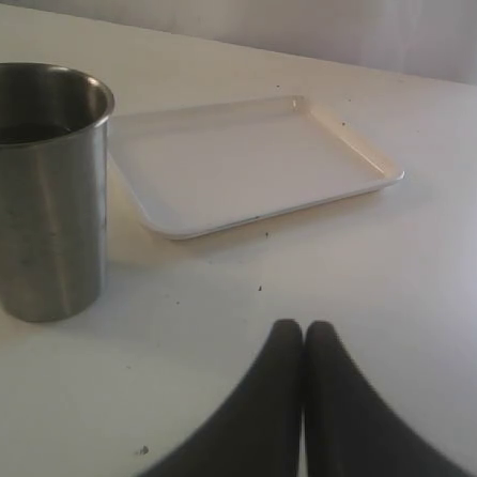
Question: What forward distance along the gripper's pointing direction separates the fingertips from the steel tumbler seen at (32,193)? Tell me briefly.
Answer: Approximately 13.3 centimetres.

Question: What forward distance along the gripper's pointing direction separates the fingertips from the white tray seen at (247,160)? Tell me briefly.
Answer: Approximately 37.0 centimetres.

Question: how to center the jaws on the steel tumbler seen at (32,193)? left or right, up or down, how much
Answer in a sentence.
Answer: That's 12.1 centimetres to the left and 0.6 centimetres up.

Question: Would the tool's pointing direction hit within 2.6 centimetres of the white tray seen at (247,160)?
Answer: No

